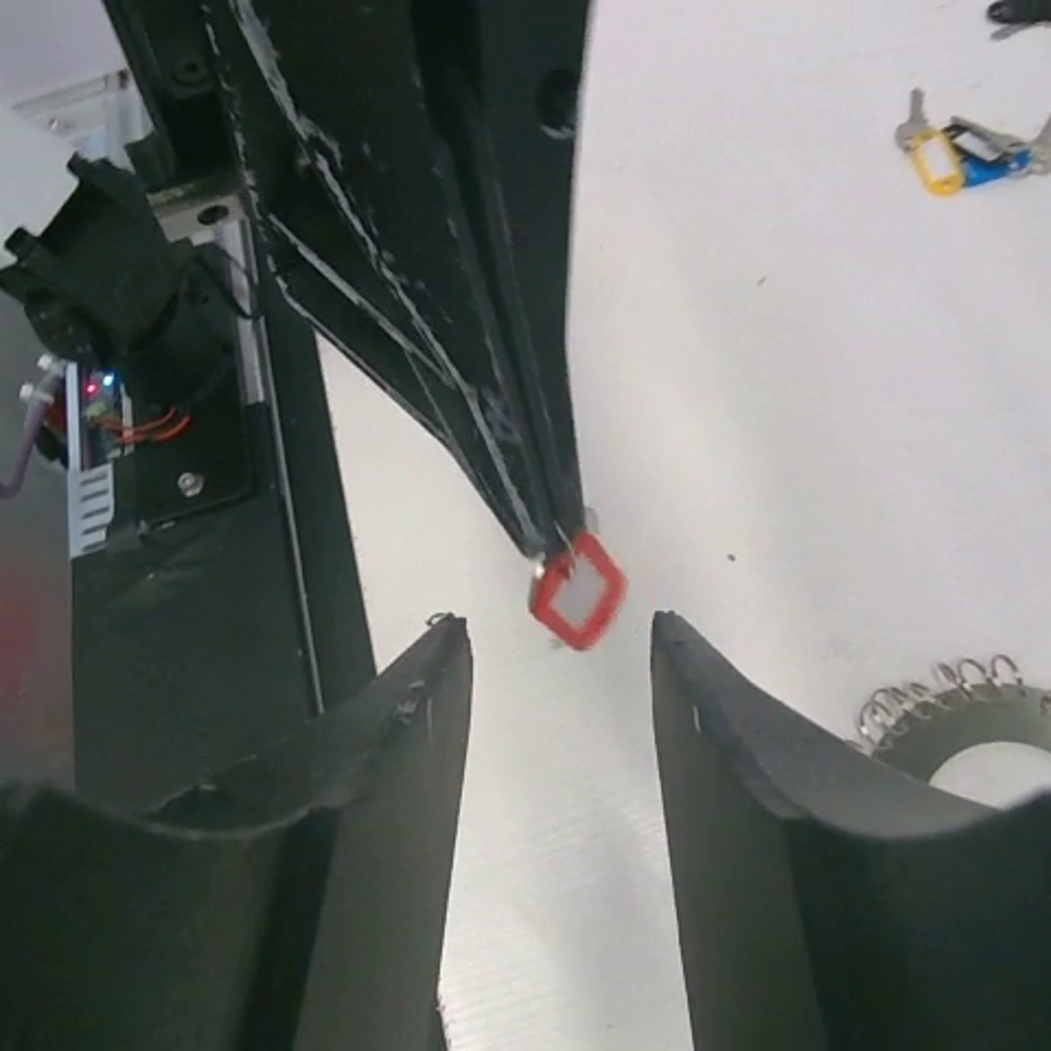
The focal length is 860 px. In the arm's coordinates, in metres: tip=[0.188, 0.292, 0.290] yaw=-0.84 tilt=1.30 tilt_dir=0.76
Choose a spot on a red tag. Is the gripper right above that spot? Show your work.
Red tag: at (576, 596)
Spot straight below the gripper: (635, 813)
Error right in the picture: about 0.000 m
Error up in the picture: about 0.017 m
Picture right, in the arm's axes = (cos(yaw), sin(yaw)) = (cos(-0.84), sin(-0.84)) = (0.667, -0.745)
Picture up, in the arm's axes = (-sin(yaw), cos(yaw)) = (0.745, 0.667)
Move = error right * picture right + error up * picture up = 0.000 * (0.667, -0.745) + 0.017 * (0.745, 0.667) = (0.013, 0.011) m
Goal = tip + move = (0.188, 0.292) + (0.013, 0.011) = (0.201, 0.303) m
Distance to move = sqrt(0.013^2 + 0.011^2) = 0.017 m
Lined up (within 0.02 m)? 0.017 < 0.02, so yes
